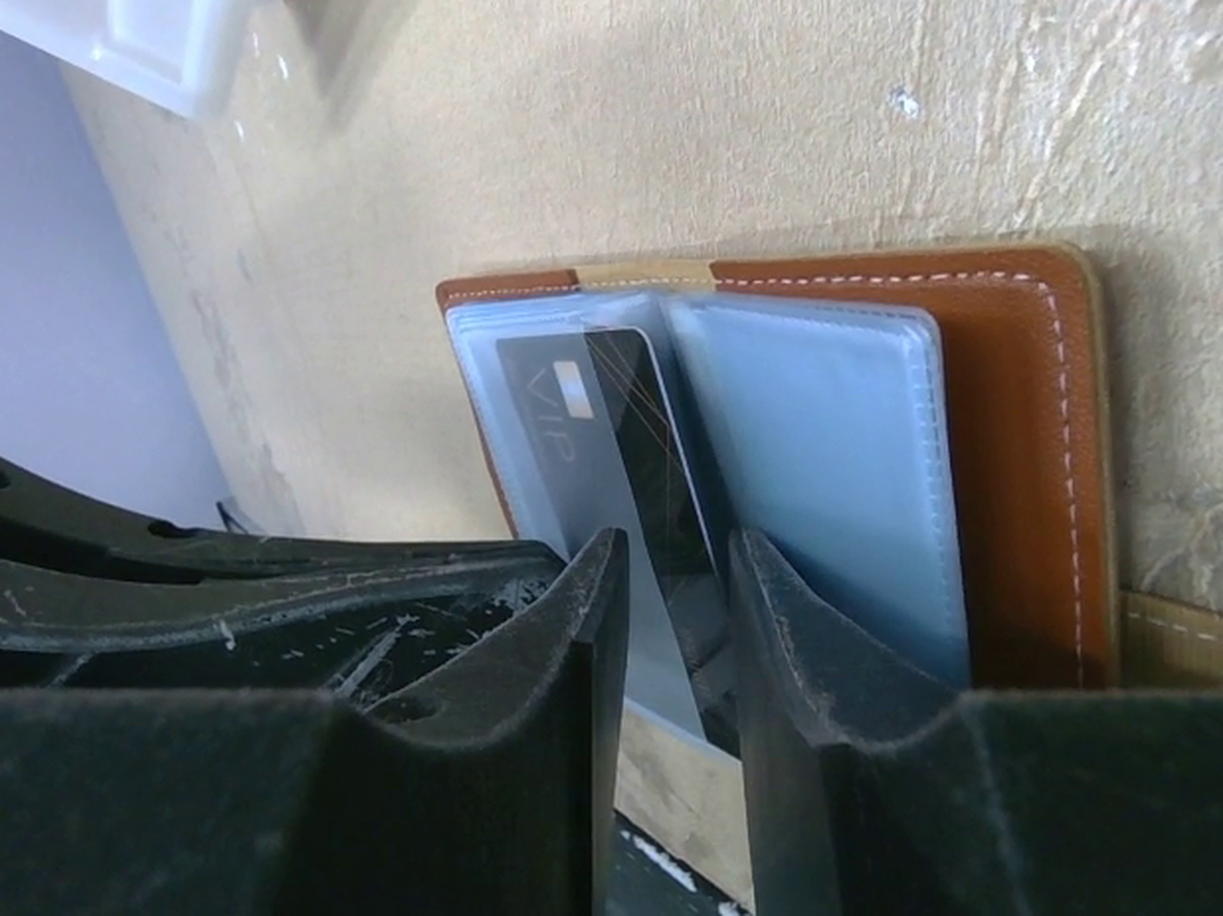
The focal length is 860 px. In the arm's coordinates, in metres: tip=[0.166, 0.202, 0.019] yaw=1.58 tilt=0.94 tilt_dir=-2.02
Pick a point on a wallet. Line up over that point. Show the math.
Wallet: pixel (885, 400)
Where the gripper would land: (681, 542)
Error right in the picture ≈ 0.038 m
Error up in the picture ≈ 0.043 m
Picture right, in the arm's axes = (cos(yaw), sin(yaw)) = (cos(1.58), sin(1.58)) = (-0.009, 1.000)
Picture up, in the arm's axes = (-sin(yaw), cos(yaw)) = (-1.000, -0.009)
Move = error right × picture right + error up × picture up = 0.038 × (-0.009, 1.000) + 0.043 × (-1.000, -0.009) = (-0.043, 0.038) m
Goal = tip + move = (0.166, 0.202) + (-0.043, 0.038) = (0.123, 0.240) m
Distance to move = √((-0.043)² + 0.038²) = 0.057 m
Lined up already (within 0.02 m)? 0.057 ≥ 0.02, so no
